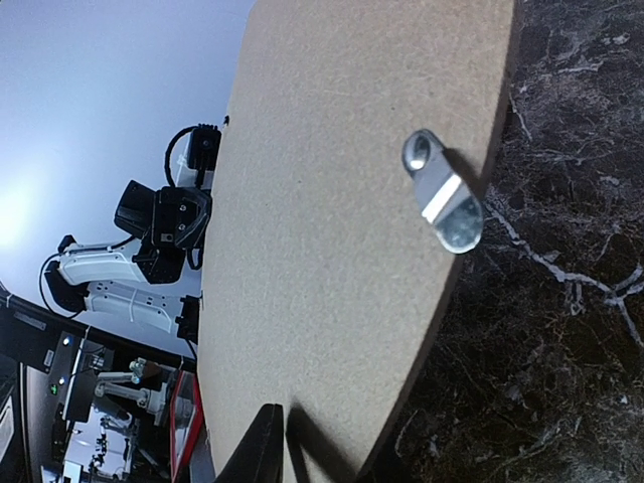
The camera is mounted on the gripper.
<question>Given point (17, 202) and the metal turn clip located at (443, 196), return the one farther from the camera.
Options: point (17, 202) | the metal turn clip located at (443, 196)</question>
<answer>point (17, 202)</answer>
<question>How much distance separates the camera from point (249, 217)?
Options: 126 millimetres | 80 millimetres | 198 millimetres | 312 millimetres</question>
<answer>198 millimetres</answer>
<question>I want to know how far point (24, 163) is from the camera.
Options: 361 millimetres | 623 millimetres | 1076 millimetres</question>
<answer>623 millimetres</answer>
